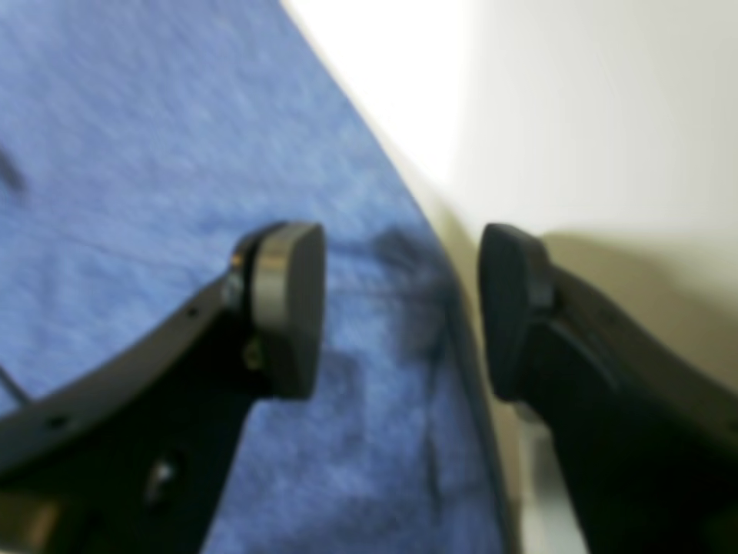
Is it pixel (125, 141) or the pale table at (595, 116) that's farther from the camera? pixel (125, 141)
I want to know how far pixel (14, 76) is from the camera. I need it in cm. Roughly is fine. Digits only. 19
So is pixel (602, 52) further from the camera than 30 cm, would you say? no
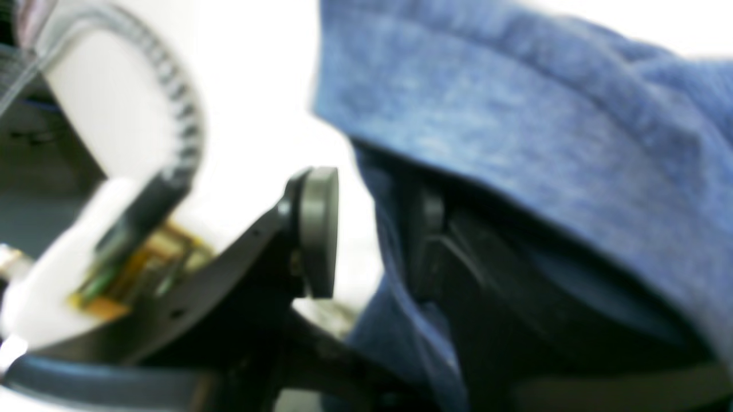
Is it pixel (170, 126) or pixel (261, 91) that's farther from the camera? pixel (170, 126)
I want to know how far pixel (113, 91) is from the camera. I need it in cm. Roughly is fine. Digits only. 30
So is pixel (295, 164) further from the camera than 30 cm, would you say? no
